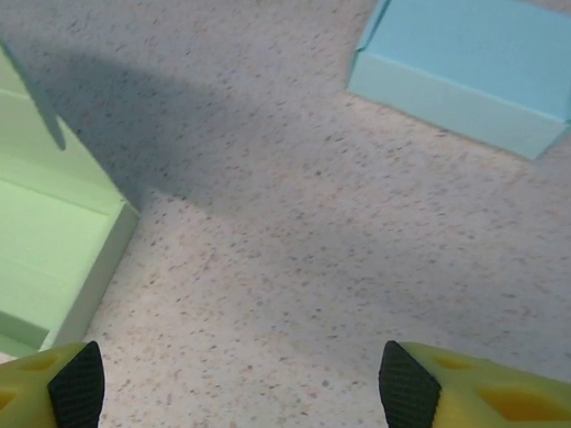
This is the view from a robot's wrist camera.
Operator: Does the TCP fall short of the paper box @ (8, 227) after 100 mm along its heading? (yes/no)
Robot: yes
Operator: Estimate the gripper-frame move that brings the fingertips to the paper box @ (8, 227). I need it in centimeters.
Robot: left 16.6 / down 7.9 / forward 20.0
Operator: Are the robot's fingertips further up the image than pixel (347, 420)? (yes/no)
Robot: yes
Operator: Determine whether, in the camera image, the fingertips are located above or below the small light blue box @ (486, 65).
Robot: below
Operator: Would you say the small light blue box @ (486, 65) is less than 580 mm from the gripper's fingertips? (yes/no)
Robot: yes
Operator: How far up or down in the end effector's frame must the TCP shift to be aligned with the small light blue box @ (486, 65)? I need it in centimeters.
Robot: up 2.7
